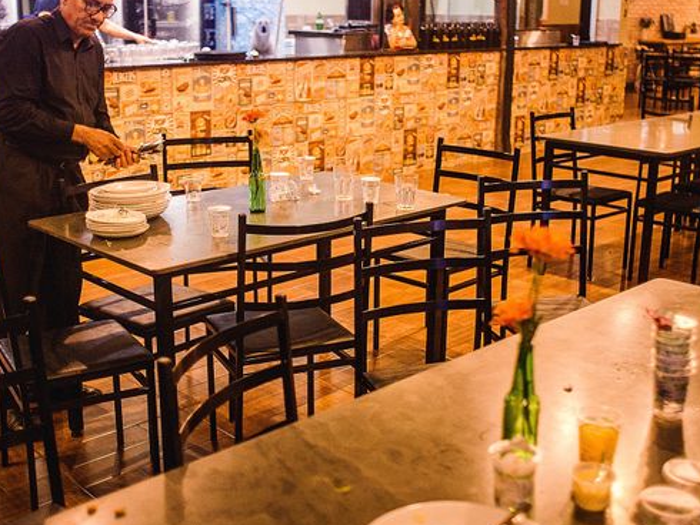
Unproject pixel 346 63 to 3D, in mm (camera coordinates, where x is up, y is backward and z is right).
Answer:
(1686, -7667, -30)

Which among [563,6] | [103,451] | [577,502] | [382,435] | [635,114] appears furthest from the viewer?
[563,6]

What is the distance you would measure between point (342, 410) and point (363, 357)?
805mm

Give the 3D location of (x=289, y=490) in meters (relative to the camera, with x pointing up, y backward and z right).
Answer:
(-0.41, -1.63, -0.11)

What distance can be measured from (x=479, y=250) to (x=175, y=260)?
107 cm

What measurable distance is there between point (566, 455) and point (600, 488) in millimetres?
215

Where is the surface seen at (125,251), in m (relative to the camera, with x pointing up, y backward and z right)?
(0.04, -3.01, -0.74)

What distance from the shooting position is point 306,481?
65.4 inches

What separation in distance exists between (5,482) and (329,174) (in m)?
2.07

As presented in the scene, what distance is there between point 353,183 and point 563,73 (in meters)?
6.83

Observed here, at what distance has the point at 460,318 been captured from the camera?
15.8 ft

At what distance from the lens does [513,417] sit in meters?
1.67

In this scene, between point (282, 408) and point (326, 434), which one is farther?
point (282, 408)

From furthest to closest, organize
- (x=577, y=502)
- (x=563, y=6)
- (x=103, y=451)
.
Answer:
(x=563, y=6) → (x=103, y=451) → (x=577, y=502)

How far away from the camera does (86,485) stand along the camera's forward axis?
3111mm

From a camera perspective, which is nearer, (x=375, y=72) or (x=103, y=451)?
(x=103, y=451)

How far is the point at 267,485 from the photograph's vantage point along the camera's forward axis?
165 cm

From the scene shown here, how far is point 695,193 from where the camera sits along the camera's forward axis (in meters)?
5.69

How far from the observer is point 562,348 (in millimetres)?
2297

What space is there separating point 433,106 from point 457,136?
51cm

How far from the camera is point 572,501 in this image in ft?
5.20

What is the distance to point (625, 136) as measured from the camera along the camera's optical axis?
18.8 ft

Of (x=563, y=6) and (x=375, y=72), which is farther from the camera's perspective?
(x=563, y=6)
